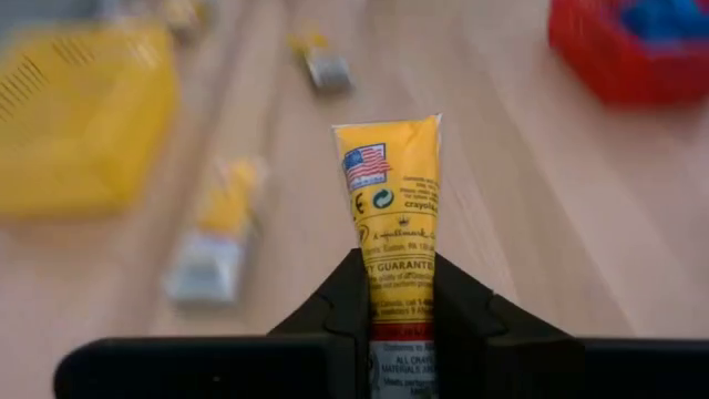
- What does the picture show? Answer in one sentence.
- A black gripper holds a yellow Crayola packet above a wooden surface, with a yellow basket, a red container and other small yellow and white items blurred in the background.
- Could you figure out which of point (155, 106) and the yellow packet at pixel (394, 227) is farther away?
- point (155, 106)
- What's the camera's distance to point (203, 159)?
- 258 mm
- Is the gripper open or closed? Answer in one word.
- Closed
